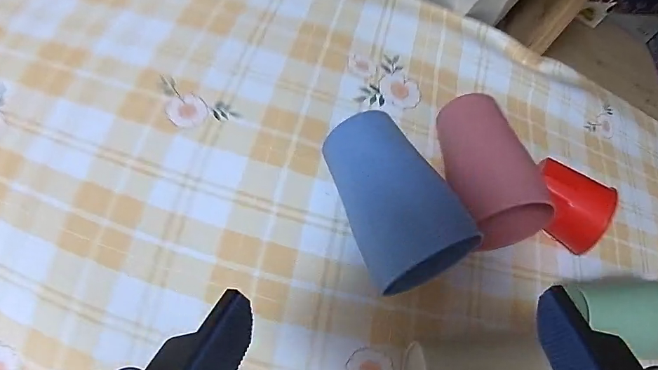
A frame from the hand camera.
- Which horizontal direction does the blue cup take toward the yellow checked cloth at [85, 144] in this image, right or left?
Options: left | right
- left
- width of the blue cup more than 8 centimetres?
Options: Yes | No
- No
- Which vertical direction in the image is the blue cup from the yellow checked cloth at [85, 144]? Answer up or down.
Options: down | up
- down
